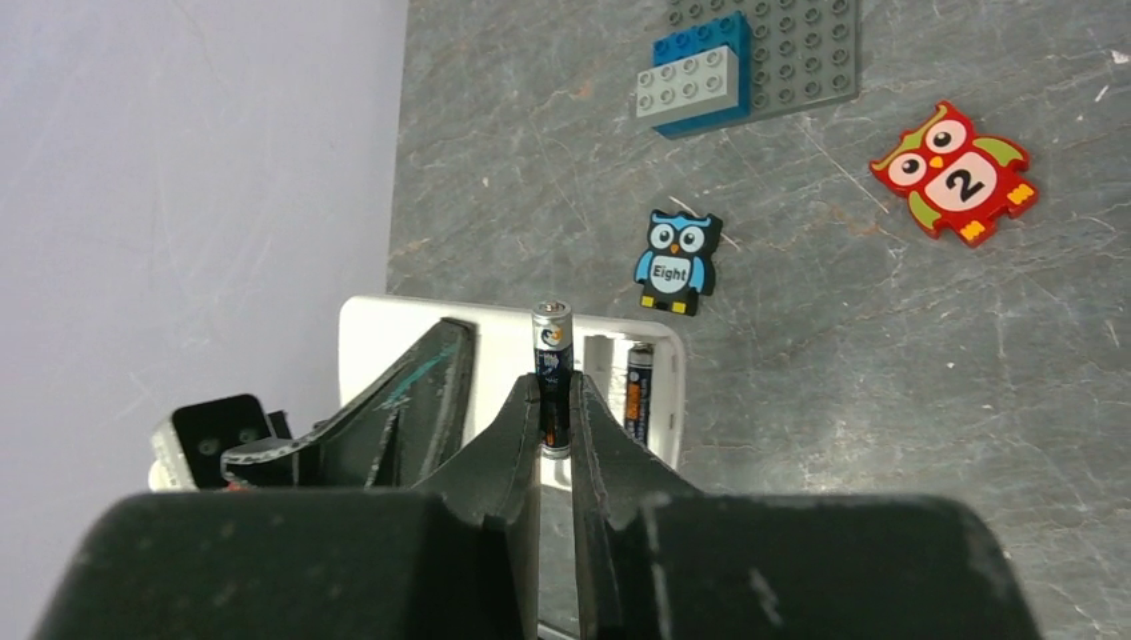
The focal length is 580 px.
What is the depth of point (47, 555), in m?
0.450
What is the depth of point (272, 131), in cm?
57.7
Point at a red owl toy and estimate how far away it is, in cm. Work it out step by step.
Position in the image: (952, 167)
Edges: (918, 128), (997, 216)
Size in the image = sqrt((997 - 918)^2 + (216 - 128)^2) = 118 px
True size: about 6.2 cm
Distance from the camera = focal length * true size / size in the image = 580 * 6.2 / 118 = 30.5 cm
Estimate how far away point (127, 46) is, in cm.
48.2
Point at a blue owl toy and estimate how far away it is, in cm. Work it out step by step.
Position in the image: (672, 267)
Edges: (670, 311), (684, 212)
Size in the image = sqrt((684 - 670)^2 + (311 - 212)^2) = 100 px
True size: about 6.8 cm
Distance from the camera = focal length * true size / size in the image = 580 * 6.8 / 100 = 39.4 cm
